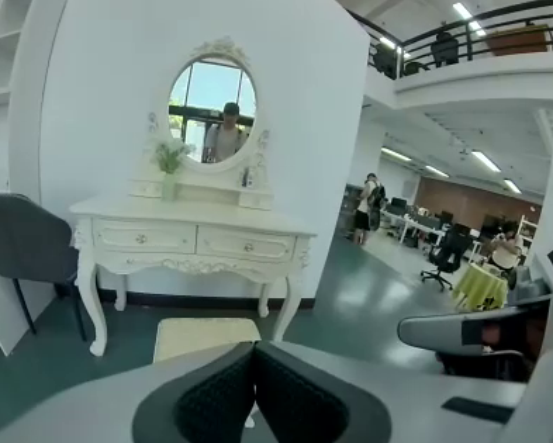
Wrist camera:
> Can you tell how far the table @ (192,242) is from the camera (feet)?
2.5 ft.
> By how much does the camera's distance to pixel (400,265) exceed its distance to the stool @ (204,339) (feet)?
9.9 ft.
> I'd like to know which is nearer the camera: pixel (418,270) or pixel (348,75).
Pixel (348,75).
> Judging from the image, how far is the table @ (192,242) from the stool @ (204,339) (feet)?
1.2 ft.
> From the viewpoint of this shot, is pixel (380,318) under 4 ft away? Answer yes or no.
No.
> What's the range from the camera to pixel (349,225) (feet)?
14.3 ft.
